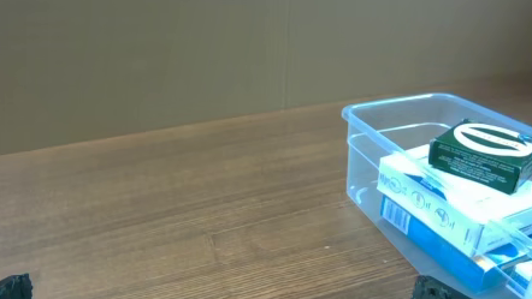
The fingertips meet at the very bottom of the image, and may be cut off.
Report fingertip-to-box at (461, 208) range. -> 10.2 inches
